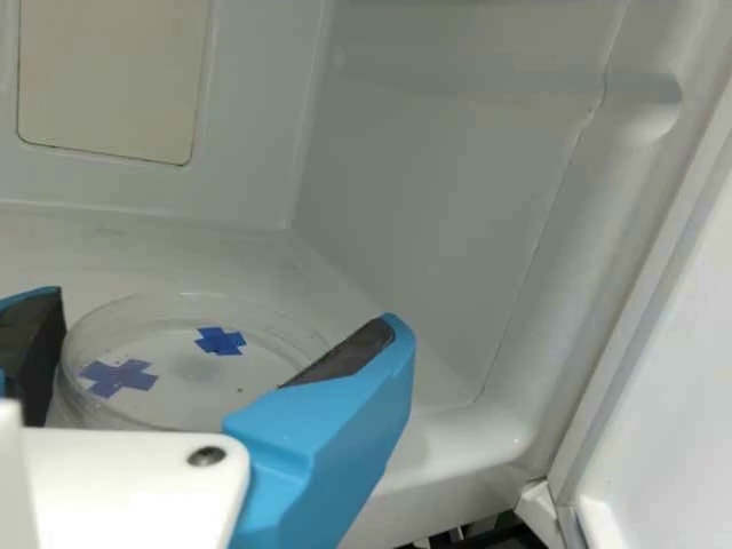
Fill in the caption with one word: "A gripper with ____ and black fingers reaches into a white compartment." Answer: Blue
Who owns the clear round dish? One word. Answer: Unknown
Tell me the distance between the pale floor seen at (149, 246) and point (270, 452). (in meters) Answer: around 0.28 m
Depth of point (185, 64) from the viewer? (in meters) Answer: around 0.34 m
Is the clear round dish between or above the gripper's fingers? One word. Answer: Between
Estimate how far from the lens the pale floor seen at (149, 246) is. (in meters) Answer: around 0.32 m
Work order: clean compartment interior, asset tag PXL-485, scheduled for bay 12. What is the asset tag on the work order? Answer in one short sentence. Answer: The asset tag is PXL-485.
